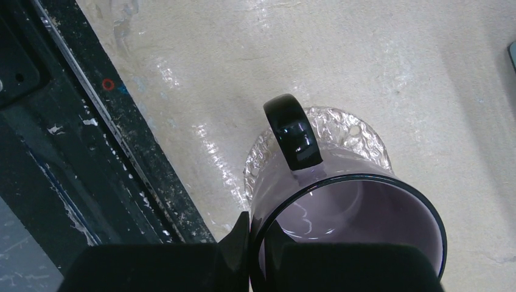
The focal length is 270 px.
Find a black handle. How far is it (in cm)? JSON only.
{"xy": [293, 131], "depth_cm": 10.8}
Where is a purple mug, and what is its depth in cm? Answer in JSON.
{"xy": [347, 225], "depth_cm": 16.3}
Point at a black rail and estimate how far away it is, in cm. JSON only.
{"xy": [91, 140], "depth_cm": 21.1}
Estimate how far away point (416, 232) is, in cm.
12.6
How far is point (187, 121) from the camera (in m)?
0.207
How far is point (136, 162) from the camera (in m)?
0.222
